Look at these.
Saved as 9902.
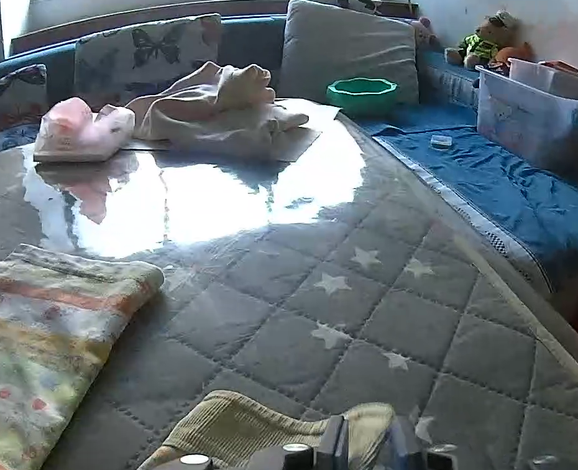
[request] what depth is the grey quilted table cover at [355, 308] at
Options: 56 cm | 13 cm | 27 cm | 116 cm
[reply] 27 cm
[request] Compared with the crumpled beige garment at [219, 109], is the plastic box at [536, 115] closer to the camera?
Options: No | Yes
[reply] No
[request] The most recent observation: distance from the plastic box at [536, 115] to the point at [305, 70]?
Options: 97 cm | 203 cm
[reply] 97 cm
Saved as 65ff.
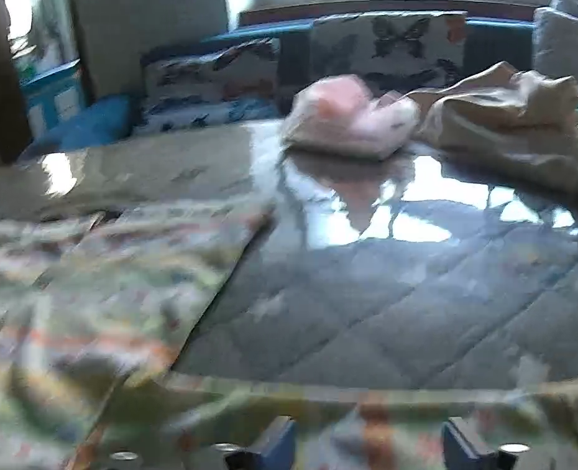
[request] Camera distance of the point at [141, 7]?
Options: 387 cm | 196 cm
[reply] 196 cm
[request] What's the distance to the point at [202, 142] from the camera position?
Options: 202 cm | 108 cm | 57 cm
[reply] 57 cm
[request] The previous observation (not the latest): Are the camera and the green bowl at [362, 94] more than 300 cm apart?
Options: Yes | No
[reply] No
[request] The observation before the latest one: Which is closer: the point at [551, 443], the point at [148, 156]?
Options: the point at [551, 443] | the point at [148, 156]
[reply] the point at [551, 443]
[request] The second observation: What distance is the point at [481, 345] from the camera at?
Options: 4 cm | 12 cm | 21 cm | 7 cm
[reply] 21 cm
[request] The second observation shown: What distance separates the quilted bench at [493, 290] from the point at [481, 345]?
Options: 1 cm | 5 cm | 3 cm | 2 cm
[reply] 5 cm
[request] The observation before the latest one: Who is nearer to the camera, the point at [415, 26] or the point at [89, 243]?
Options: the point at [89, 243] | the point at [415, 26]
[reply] the point at [89, 243]
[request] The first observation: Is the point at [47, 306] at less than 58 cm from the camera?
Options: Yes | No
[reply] Yes
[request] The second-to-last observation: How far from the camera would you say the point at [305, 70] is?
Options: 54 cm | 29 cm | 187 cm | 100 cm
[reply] 187 cm
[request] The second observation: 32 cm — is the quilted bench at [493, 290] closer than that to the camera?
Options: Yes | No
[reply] Yes
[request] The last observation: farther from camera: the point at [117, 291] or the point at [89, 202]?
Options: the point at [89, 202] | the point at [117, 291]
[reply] the point at [89, 202]
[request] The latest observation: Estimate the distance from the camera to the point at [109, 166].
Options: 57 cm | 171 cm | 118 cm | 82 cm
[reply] 57 cm
